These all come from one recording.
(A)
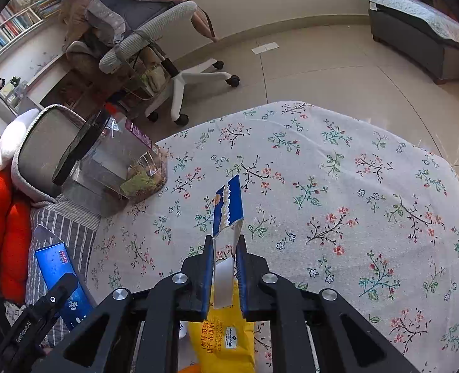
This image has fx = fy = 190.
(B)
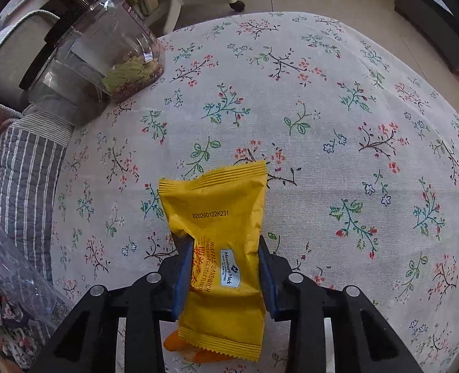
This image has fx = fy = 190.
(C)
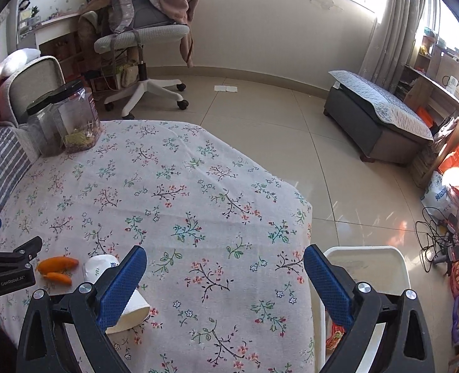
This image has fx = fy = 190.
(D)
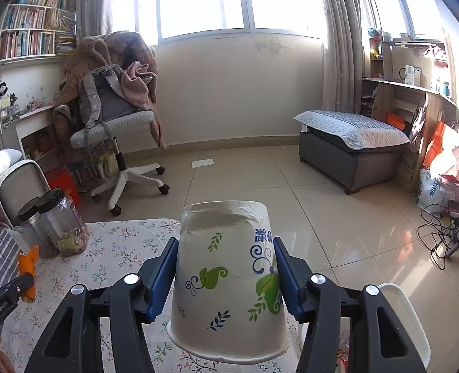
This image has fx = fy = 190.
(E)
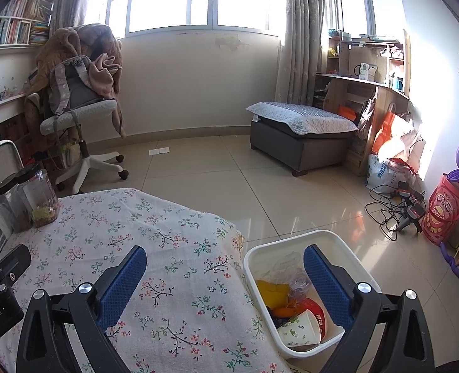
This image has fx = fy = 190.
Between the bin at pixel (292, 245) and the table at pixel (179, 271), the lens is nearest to the table.
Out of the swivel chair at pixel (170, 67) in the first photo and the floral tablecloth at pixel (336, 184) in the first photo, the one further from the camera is the swivel chair.
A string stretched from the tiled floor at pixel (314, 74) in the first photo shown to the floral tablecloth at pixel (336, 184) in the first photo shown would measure 29.8 inches.
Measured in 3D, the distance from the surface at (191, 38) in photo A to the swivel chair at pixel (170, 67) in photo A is 27.0 inches.
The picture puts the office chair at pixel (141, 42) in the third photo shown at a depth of 24.4 inches.
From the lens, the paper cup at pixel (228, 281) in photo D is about 3.2 inches away.
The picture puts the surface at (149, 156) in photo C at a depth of 14.1 inches.
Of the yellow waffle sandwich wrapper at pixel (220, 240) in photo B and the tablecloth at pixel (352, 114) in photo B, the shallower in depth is the yellow waffle sandwich wrapper.
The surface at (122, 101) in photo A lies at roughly 53.0 inches from the camera.
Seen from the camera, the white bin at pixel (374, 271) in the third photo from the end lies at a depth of 11.7 inches.
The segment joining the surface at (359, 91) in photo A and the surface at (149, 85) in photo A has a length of 55.7 inches.
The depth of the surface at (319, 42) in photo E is 52.2 inches.
